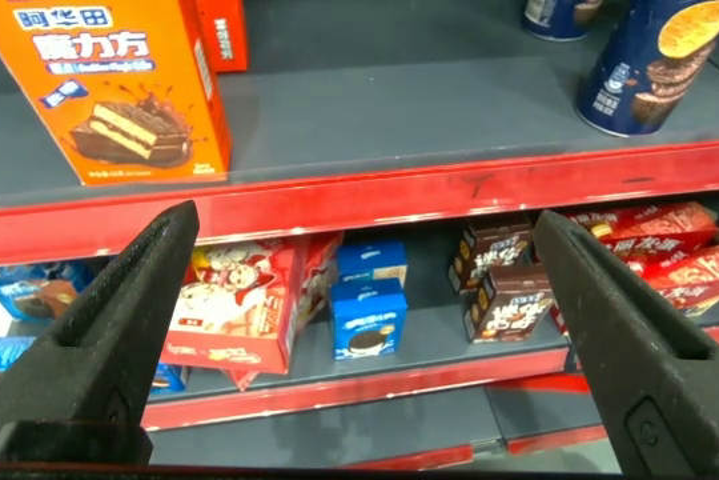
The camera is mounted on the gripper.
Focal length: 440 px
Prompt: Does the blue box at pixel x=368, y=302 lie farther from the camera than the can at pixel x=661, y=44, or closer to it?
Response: Farther

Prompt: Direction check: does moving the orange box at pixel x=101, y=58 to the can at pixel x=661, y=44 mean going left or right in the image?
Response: Right

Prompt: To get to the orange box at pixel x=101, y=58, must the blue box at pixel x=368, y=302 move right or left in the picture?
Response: Left

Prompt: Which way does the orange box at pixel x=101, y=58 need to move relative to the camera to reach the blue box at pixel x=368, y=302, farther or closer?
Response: Farther

